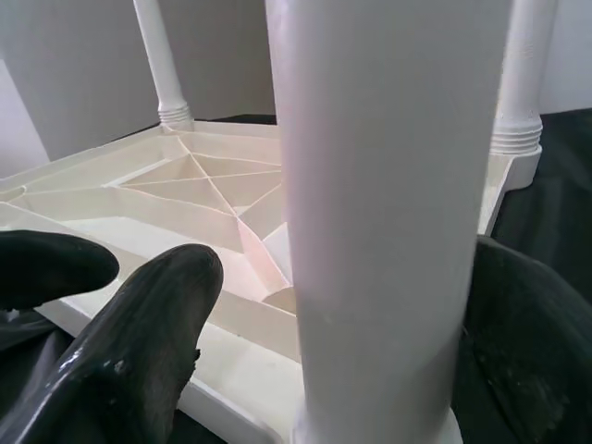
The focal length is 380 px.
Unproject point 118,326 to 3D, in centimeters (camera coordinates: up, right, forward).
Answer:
(-1.7, -2.9, 6.0)

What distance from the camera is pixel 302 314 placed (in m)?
0.073

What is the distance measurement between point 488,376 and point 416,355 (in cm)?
1.7

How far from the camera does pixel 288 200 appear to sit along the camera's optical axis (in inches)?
2.70

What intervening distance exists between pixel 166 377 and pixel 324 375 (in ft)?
0.100

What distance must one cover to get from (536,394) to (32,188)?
351mm

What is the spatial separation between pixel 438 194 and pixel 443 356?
0.107 ft

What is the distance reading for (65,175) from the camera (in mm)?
334

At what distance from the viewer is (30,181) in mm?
305

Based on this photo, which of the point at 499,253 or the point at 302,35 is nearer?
the point at 302,35

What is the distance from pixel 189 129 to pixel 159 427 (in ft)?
1.414

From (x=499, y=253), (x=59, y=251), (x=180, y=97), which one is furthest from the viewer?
(x=180, y=97)

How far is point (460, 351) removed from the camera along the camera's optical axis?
85 millimetres

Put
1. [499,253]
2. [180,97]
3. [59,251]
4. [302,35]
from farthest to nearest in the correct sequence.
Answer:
[180,97], [59,251], [499,253], [302,35]

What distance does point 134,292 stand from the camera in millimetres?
67

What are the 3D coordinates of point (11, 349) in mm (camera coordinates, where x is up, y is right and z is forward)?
(-68, -149, 193)

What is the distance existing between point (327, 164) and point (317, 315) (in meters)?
0.029

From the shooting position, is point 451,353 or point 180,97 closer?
point 451,353

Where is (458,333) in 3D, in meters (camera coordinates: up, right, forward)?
(-0.022, 0.030, 0.071)

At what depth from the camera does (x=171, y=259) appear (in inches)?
3.18

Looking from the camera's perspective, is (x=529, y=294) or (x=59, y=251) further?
(x=59, y=251)

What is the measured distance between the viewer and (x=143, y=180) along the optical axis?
0.312m

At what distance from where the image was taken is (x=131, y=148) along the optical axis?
41.1 cm
